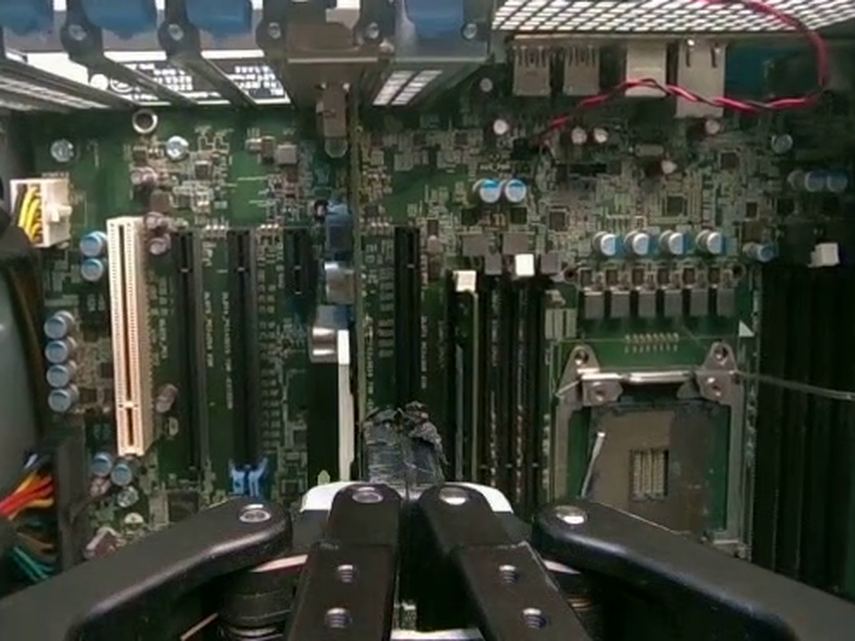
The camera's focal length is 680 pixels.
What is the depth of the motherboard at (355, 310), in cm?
26.0
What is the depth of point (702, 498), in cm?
26.9
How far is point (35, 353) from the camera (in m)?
0.249
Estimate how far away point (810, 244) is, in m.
0.252
